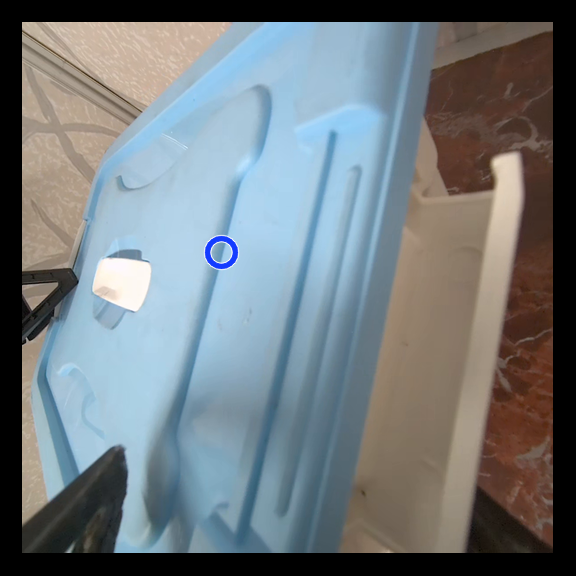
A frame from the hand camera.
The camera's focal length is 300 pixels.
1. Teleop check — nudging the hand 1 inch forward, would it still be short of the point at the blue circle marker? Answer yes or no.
Yes
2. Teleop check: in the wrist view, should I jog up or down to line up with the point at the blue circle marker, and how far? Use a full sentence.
The vertical component of the point at the blue circle marker's offset from the gripper axis, in the wrist image, is 1.8 inches up.
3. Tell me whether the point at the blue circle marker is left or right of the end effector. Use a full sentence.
In the photo, the point at the blue circle marker is found to the left of the gripper.
